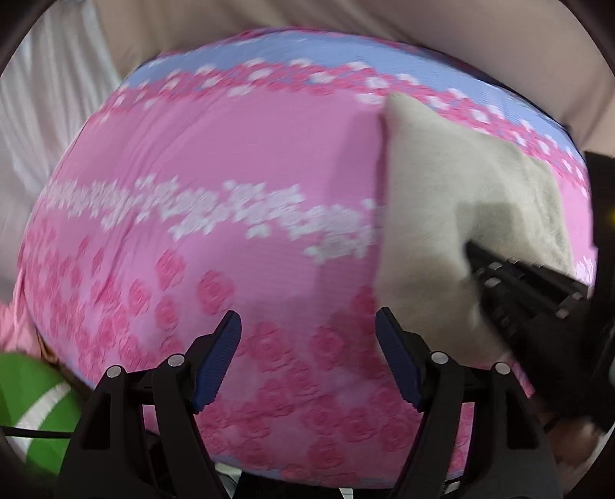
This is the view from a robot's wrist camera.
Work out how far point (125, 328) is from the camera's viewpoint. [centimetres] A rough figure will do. About 18 centimetres.
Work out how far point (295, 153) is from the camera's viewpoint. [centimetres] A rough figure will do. About 24 centimetres.
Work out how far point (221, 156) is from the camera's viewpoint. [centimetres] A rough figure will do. About 24 centimetres.
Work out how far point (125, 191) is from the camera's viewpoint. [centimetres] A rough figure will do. About 24 centimetres.
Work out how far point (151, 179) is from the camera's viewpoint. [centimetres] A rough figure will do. About 24 centimetres.
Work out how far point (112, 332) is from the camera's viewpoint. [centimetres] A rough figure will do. About 18 centimetres.
